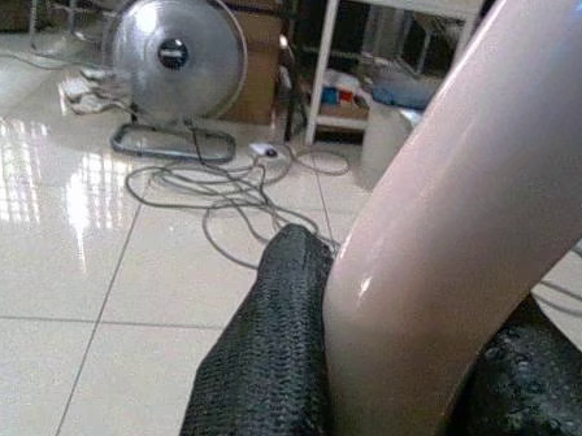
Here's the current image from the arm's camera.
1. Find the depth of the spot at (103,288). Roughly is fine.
about 111 centimeters
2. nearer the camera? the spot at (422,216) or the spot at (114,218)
the spot at (422,216)
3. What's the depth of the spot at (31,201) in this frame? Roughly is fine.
about 134 centimeters
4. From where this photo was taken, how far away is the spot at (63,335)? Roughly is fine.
about 99 centimeters
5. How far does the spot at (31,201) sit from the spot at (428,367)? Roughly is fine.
about 144 centimeters
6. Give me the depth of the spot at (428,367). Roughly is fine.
about 6 centimeters
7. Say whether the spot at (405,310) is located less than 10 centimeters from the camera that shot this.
yes
